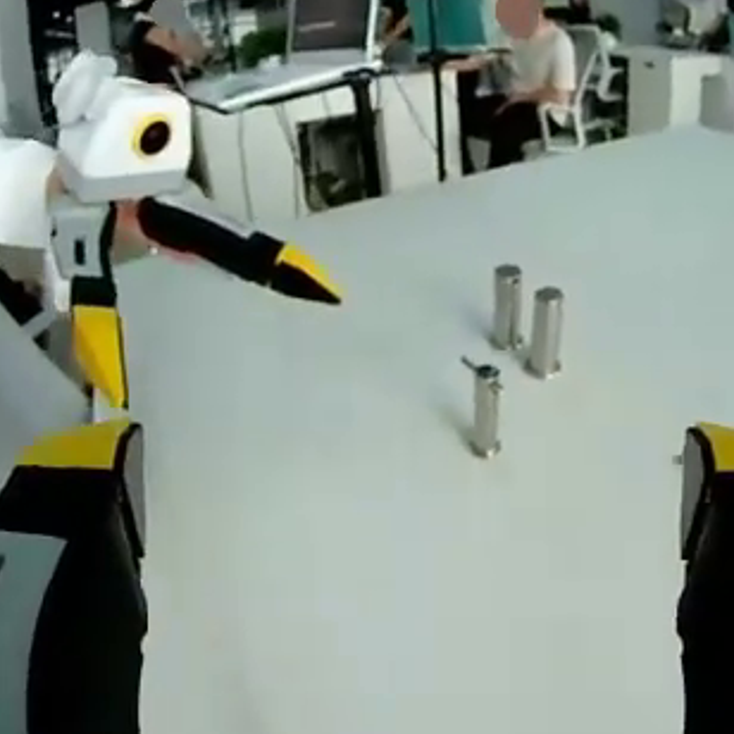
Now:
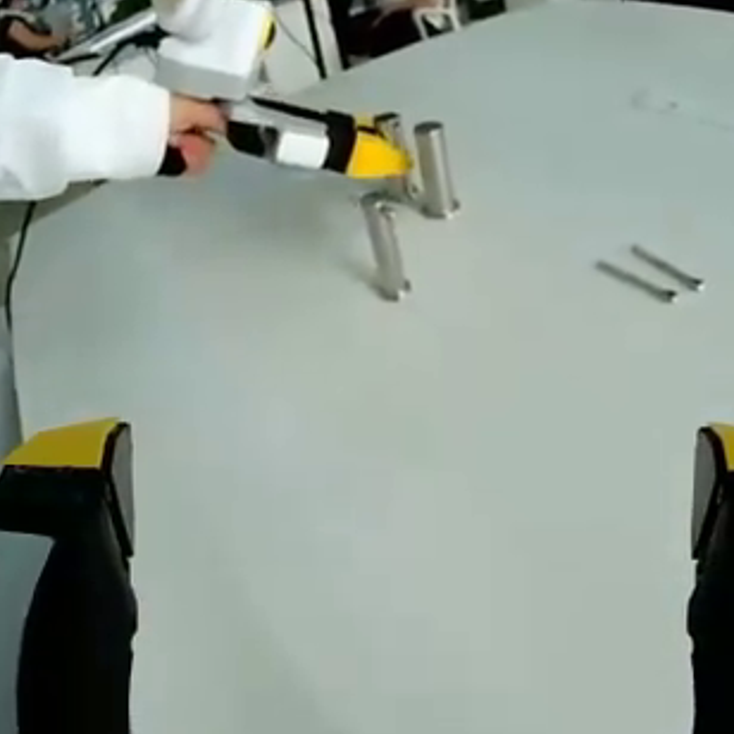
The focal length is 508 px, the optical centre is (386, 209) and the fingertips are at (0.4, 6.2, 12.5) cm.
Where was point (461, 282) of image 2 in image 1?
[549, 454]
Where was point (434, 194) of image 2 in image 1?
[540, 353]
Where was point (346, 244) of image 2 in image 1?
[448, 386]
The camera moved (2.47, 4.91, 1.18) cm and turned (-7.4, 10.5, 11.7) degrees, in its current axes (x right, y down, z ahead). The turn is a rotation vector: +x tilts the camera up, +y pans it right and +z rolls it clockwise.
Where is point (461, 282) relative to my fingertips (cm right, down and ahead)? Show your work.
Match in image 1: (549, 454)
Lens distortion: too large to triangulate
Depth by eye ≈ 28.2 cm
Right of the camera = (x - centre x) · depth / focal length = (461 - 386) · 28.2 / 508 = 4.2 cm
Down from the camera = (y - centre y) · depth / focal length = (282 - 209) · 28.2 / 508 = 4.1 cm
From the fingertips = (right, down, depth) - fingertips = (4.2, 4.1, 28.2) - (0.4, 6.2, 12.5) = (3.8, -2.1, 15.7) cm
If I closed now, would that point be between the fingertips? no
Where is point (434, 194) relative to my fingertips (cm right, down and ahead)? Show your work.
Match in image 1: (540, 353)
Lens distortion: too large to triangulate
Depth by eye ≈ 33.7 cm
Right of the camera = (x - centre x) · depth / focal length = (434 - 386) · 33.7 / 508 = 3.2 cm
Down from the camera = (y - centre y) · depth / focal length = (194 - 209) · 33.7 / 508 = -1.0 cm
From the fingertips = (right, down, depth) - fingertips = (3.2, -1.0, 33.7) - (0.4, 6.2, 12.5) = (2.8, -7.2, 21.2) cm
If I closed now, would that point be between the fingertips? no
